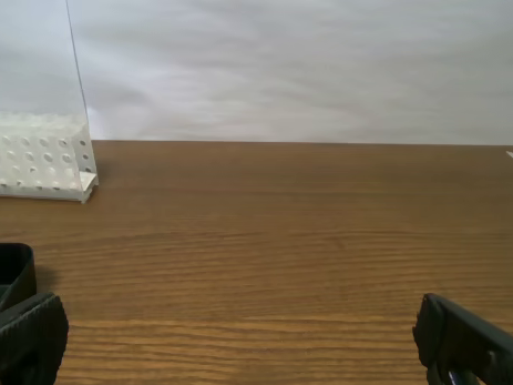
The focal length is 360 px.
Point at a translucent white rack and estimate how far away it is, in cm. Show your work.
Pixel: (1, 153)
Edges: (6, 194), (10, 113)
Apparent size = √((10 − 6)² + (194 − 113)²) = 81 px
Physical size ≈ 10.1 cm
Distance = focal length × physical size ÷ apparent size = 360 × 10.1 ÷ 81 = 44.9 cm
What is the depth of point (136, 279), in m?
0.345
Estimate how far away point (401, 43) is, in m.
0.564
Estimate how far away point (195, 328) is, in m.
0.299
